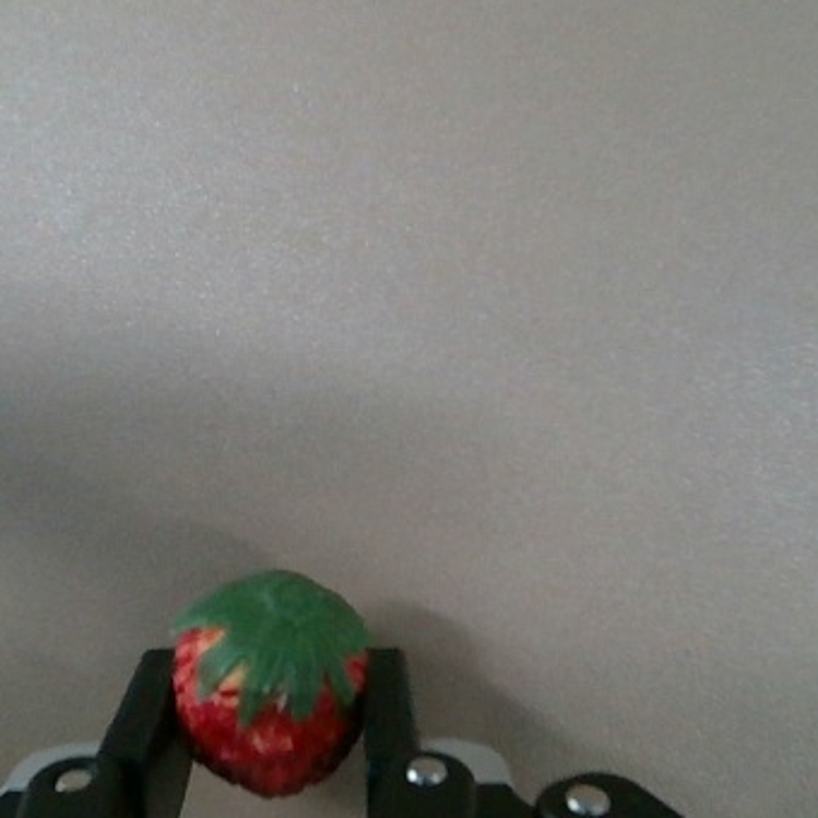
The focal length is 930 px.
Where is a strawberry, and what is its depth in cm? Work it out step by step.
Location: (273, 645)
Opposite edges: (271, 571), (271, 795)
Span in pixels = 795 − 571 = 224 px
Physical span ≈ 3.3 cm
Depth = focal length × physical span ÷ span in pixels = 930 × 3.3 ÷ 224 = 13.7 cm
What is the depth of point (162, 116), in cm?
19.5
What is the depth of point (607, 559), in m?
0.168
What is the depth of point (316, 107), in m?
0.188
